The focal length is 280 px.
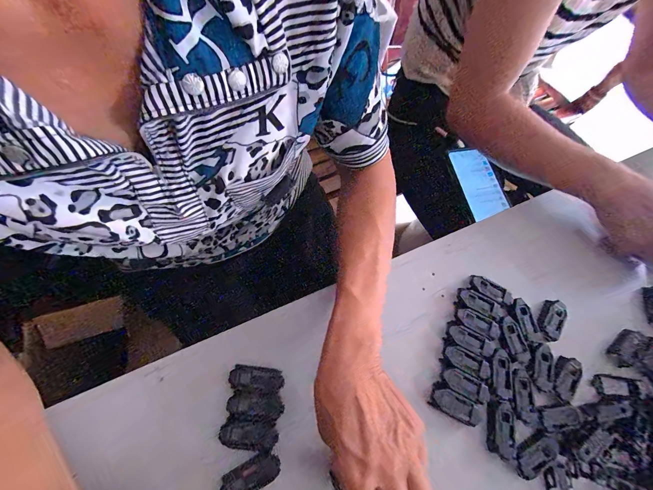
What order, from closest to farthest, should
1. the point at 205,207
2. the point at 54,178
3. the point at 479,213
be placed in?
the point at 54,178, the point at 205,207, the point at 479,213

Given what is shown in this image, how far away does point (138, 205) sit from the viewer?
0.726 ft

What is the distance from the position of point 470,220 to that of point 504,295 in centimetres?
21.3

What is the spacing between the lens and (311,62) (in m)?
0.199

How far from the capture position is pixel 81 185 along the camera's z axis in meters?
0.193

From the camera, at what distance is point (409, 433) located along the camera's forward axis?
20.7cm

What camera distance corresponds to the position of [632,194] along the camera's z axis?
0.335m

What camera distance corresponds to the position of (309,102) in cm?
22.3

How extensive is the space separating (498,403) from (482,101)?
428 millimetres

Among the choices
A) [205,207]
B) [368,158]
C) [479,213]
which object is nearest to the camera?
[205,207]

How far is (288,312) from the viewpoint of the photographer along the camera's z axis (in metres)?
0.320

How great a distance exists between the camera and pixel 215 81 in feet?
0.554

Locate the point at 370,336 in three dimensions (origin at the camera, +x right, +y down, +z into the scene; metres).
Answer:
(0.037, 0.077, 0.237)

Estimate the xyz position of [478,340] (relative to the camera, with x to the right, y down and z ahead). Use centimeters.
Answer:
(16.5, 10.3, 30.6)

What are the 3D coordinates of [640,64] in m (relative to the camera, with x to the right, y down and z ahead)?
(0.521, -0.299, 0.469)

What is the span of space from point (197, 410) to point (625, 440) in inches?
16.71

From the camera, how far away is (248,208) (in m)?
0.284

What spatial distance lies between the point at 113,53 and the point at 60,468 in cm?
29.3

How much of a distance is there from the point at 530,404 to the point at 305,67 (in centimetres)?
37.2

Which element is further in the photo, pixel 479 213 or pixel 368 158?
pixel 479 213

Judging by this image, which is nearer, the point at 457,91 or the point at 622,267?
the point at 622,267

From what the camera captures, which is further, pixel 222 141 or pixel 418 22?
pixel 418 22

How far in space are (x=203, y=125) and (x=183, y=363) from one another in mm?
229
